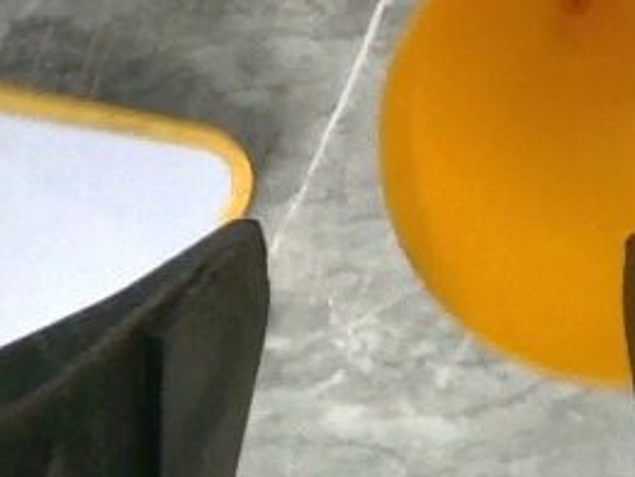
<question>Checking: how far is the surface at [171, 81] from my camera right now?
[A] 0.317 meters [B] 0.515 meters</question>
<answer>A</answer>
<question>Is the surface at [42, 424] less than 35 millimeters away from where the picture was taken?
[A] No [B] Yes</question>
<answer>A</answer>
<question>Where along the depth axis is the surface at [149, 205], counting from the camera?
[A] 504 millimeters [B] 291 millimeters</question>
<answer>B</answer>
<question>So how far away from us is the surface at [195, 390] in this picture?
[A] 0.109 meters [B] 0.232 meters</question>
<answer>A</answer>
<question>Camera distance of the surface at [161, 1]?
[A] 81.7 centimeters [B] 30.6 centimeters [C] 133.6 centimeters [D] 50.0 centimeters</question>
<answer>B</answer>
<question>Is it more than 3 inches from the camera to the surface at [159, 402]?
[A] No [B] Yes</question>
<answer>B</answer>
